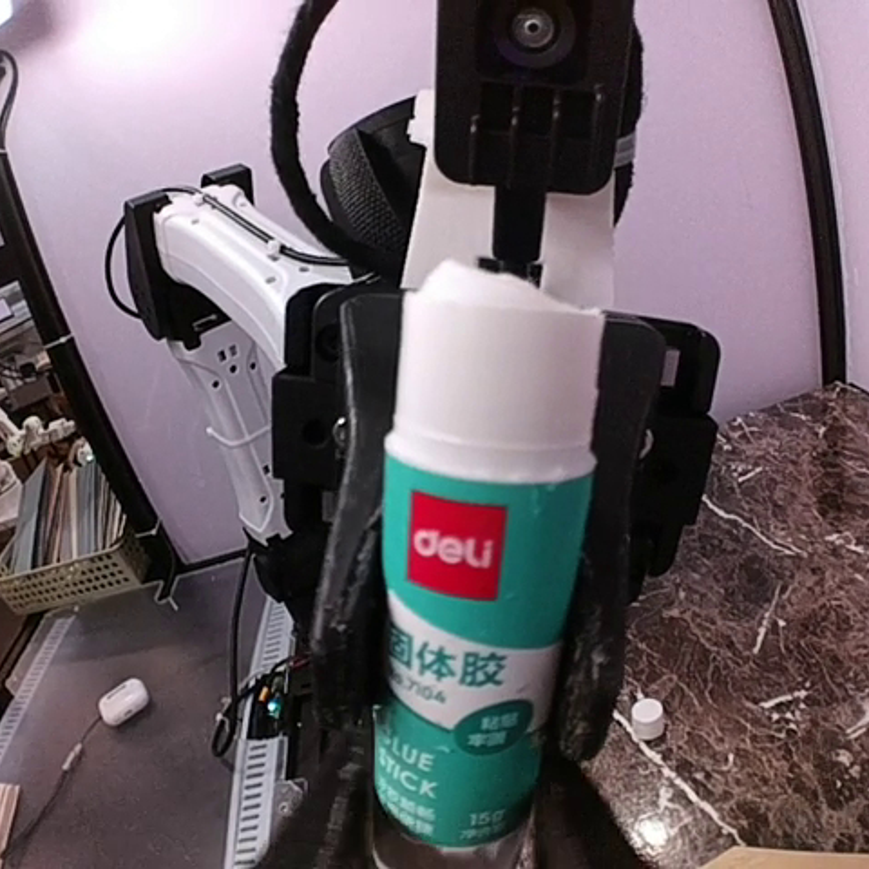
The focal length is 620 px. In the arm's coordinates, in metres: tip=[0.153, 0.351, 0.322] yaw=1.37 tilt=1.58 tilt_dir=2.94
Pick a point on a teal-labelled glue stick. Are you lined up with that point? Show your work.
Teal-labelled glue stick: at (491, 460)
Going straight down, the gripper lands: below the picture
Gap right in the picture ≈ 0.017 m
Gap up in the picture ≈ -0.011 m (measured parallel to the ground, though from here the point appears above the landing spot)
Picture right, in the arm's axes = (cos(yaw), sin(yaw)) = (cos(1.37), sin(1.37)) = (0.199, 0.980)
Picture up, in the arm's axes = (-sin(yaw), cos(yaw)) = (-0.980, 0.199)
Move = gap right * picture right + gap up * picture up = 0.017 * (0.199, 0.980) + (-0.011) * (-0.980, 0.199) = (0.014, 0.014) m
Target = tip + move = (0.153, 0.351) + (0.014, 0.014) = (0.167, 0.365) m
Distance to move = sqrt(0.014^2 + 0.014^2) = 0.01980 m
Lined up (within 0.02 m)? 0.01980 < 0.02, so yes
